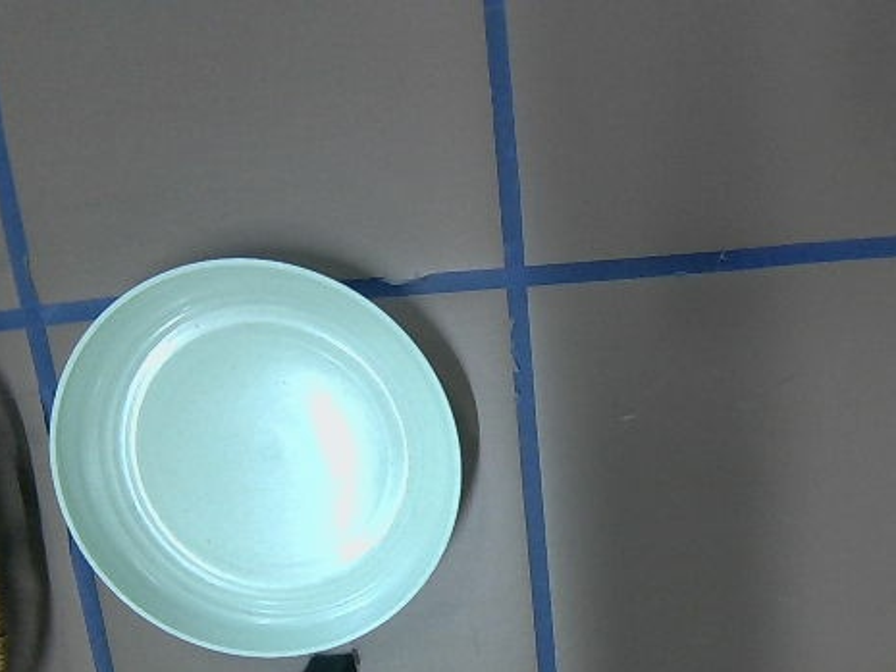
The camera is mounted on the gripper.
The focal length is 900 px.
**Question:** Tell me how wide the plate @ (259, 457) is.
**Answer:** 19.5 centimetres

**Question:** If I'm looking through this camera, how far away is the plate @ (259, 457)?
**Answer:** 45.0 centimetres

